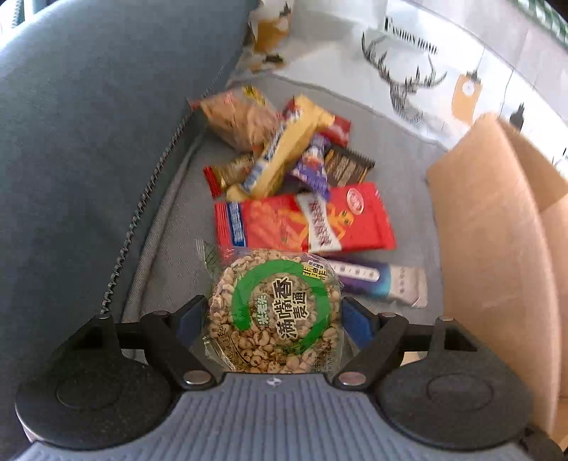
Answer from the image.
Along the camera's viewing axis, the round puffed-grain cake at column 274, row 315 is 122 mm out.
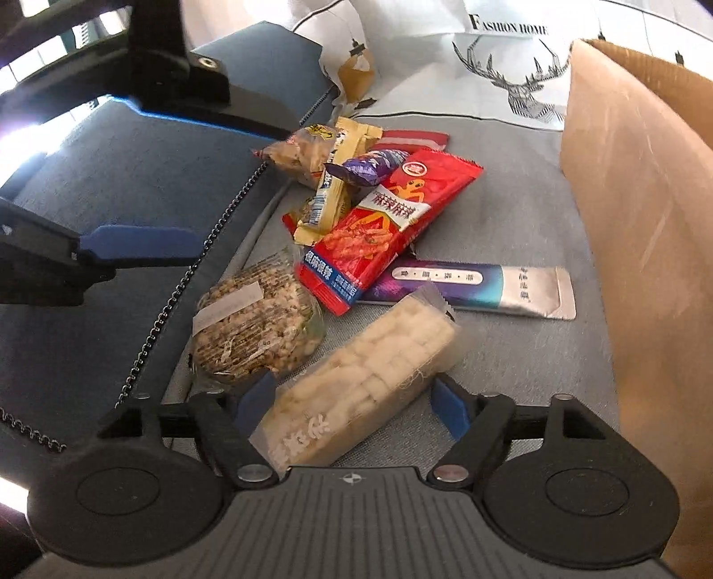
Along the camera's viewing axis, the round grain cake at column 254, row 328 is 184 mm out.
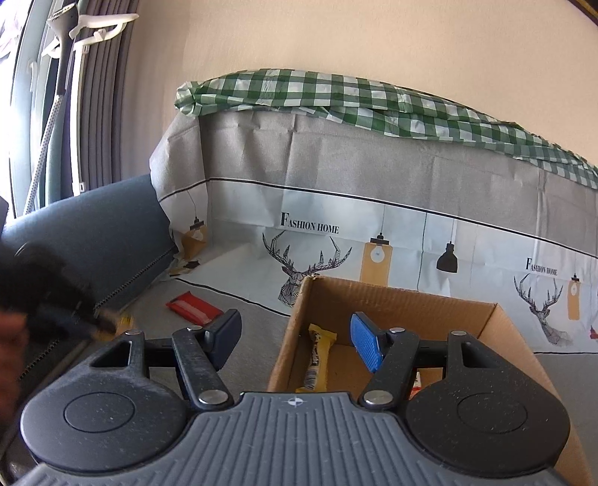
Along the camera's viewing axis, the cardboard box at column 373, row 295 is 338 mm out.
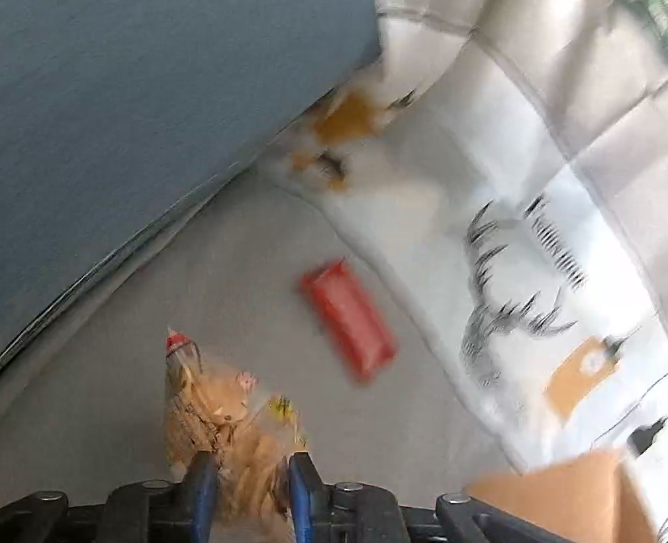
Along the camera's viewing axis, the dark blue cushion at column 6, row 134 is 75 mm out.
